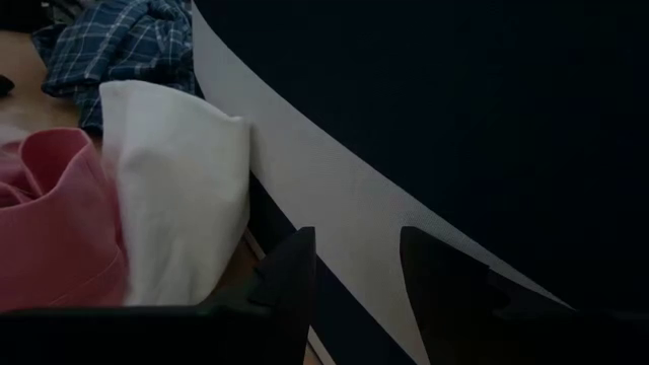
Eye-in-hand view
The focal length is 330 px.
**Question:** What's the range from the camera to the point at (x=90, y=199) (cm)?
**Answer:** 13.9 centimetres

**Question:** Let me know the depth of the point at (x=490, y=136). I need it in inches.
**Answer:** 3.1 inches

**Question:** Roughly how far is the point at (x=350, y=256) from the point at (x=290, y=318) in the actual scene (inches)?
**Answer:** 2.8 inches

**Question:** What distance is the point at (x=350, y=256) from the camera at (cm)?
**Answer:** 13.7 centimetres

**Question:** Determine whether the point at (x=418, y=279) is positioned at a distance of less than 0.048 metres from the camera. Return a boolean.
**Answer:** False

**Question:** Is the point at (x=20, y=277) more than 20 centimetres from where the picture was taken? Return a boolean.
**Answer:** False

